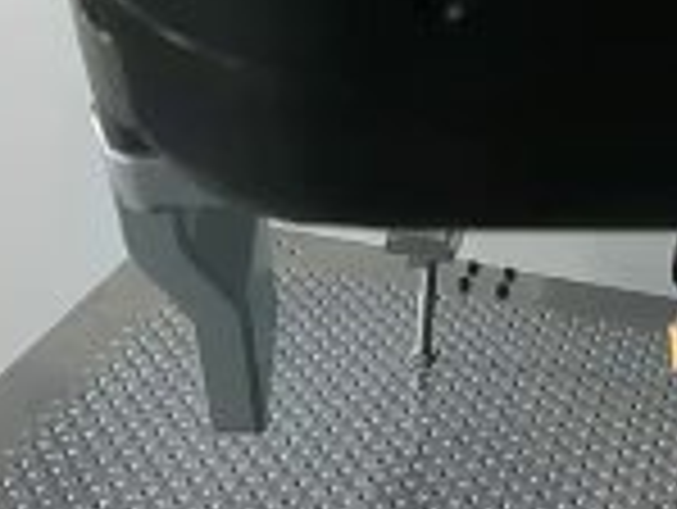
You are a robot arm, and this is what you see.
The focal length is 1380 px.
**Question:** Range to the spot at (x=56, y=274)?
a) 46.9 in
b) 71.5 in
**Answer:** b

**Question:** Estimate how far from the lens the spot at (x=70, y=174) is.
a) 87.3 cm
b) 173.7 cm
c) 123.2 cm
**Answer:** b

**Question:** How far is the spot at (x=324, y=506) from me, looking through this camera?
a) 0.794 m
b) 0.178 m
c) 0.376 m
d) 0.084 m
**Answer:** a

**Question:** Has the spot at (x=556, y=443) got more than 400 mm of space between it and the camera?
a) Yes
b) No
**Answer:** a

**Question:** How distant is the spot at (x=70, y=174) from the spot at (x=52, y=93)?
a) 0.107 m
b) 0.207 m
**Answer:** a

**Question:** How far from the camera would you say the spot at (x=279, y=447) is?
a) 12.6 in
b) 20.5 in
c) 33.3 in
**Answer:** c

